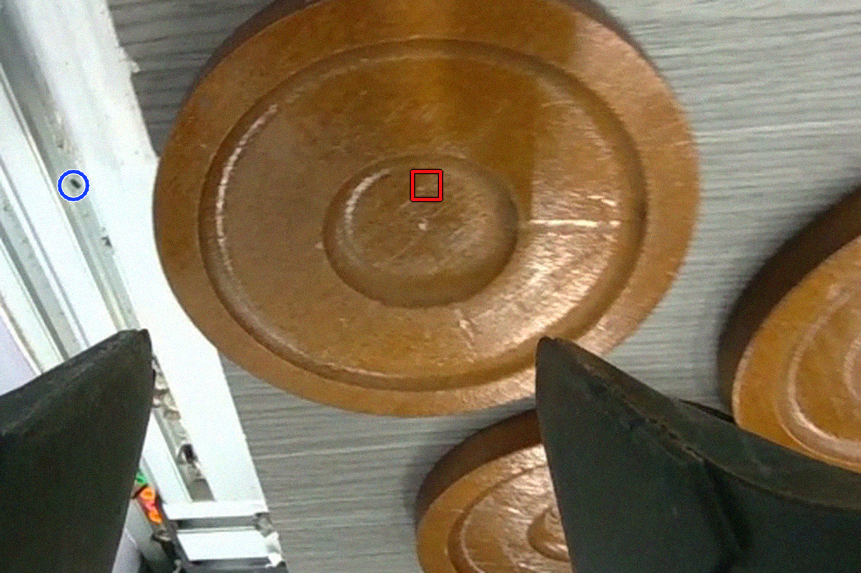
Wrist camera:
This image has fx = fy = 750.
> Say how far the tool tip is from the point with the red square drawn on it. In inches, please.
1.4
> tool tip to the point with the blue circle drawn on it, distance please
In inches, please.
3.0
